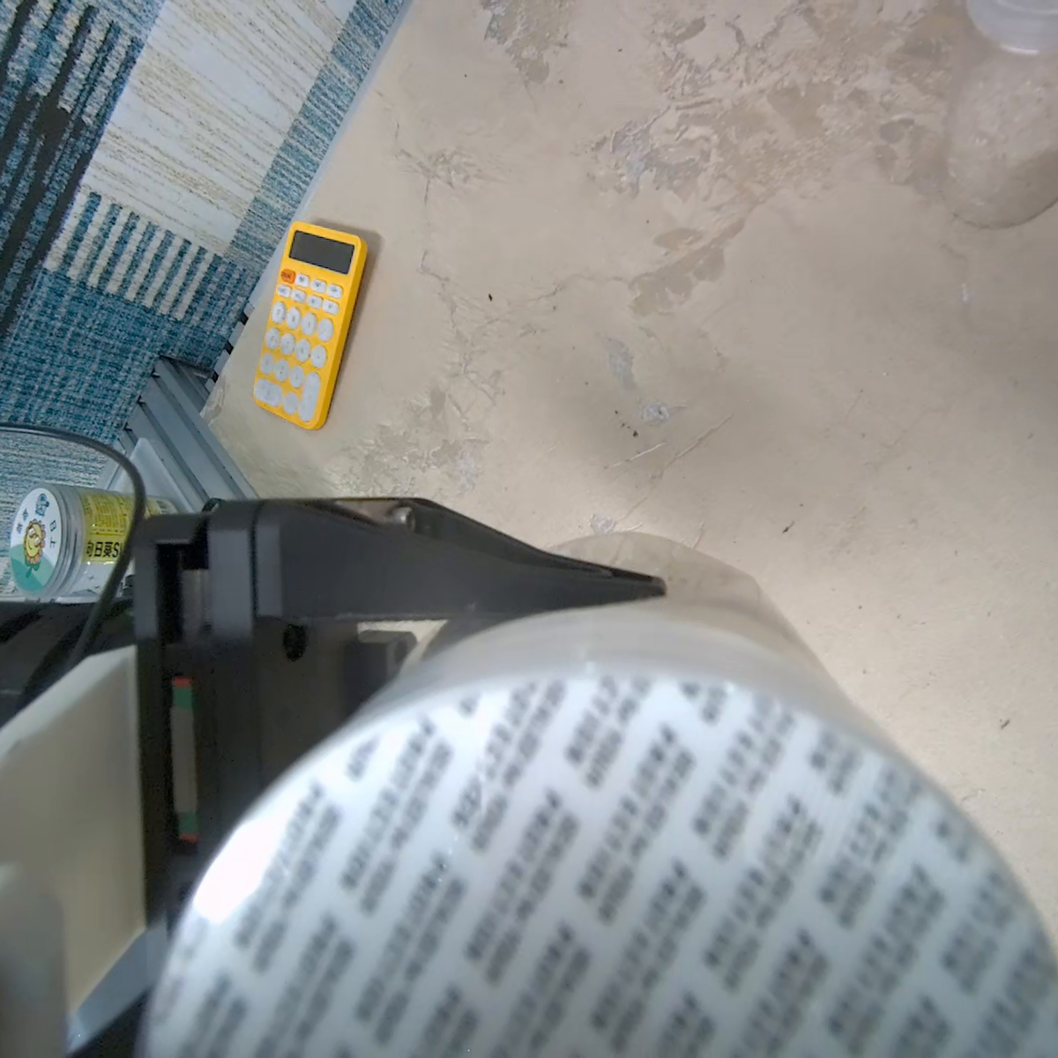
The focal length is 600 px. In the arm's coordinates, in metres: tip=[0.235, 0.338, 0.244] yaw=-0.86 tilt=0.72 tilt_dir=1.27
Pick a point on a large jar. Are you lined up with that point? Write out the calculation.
Large jar: at (1050, 49)
Spot straight below the gripper: (796, 692)
Offset right in the image: about 0.098 m
Offset up in the image: about 0.202 m
Image right, in the arm's axes = (cos(yaw), sin(yaw)) = (cos(-0.86), sin(-0.86)) = (0.652, -0.758)
Image up, in the arm's axes = (-sin(yaw), cos(yaw)) = (0.758, 0.652)
Move = offset right * image right + offset up * image up = 0.098 * (0.652, -0.758) + 0.202 * (0.758, 0.652) = (0.217, 0.057) m
Goal = tip + move = (0.235, 0.338) + (0.217, 0.057) = (0.452, 0.395) m
Distance to move = sqrt(0.217^2 + 0.057^2) = 0.224 m
Lined up (within 0.02 m)? 0.224 >= 0.02, so no
